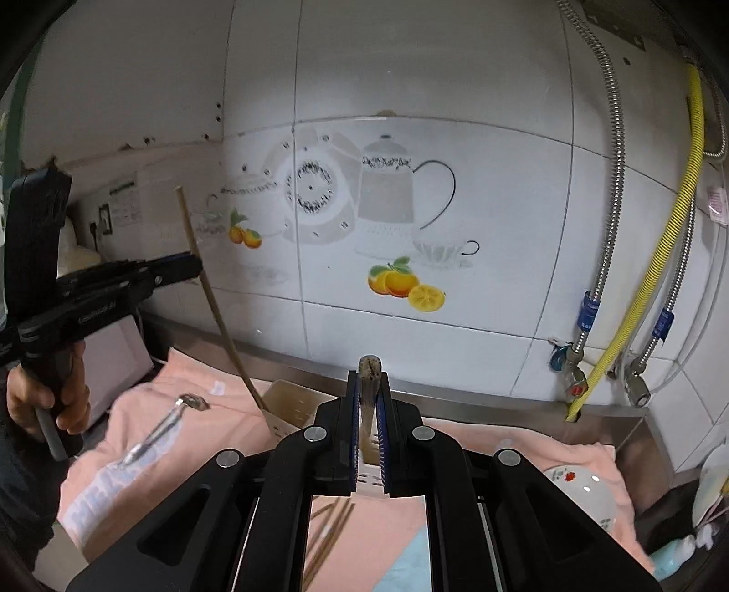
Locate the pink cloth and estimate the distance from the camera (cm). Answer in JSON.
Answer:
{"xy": [228, 433], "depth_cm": 42.7}

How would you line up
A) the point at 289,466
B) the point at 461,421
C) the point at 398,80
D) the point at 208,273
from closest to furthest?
the point at 289,466, the point at 398,80, the point at 461,421, the point at 208,273

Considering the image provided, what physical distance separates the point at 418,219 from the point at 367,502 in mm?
388

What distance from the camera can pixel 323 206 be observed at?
327 mm

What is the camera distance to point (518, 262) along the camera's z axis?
0.288 metres

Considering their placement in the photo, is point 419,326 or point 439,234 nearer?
point 439,234

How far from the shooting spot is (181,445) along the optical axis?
1.271 feet

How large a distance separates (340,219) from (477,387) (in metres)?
0.305

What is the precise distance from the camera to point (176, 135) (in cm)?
23.9

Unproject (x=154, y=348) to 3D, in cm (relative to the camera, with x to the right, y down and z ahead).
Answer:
(-55.0, 10.0, 58.4)

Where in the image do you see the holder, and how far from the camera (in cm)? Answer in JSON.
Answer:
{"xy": [292, 405], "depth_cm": 38.3}

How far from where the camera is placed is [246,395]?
0.472 m

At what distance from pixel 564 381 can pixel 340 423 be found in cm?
32.3

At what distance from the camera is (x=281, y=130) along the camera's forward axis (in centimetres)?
29.0

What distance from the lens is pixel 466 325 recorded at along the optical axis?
1.132 ft

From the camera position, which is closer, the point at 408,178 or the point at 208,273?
the point at 408,178

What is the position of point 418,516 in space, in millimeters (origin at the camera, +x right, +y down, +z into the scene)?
(78, 295, 316)

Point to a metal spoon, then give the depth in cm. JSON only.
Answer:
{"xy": [160, 428], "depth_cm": 39.9}

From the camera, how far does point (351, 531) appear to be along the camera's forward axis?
29.7 cm

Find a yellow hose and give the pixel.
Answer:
(656, 255)

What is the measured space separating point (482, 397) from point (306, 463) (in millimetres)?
380
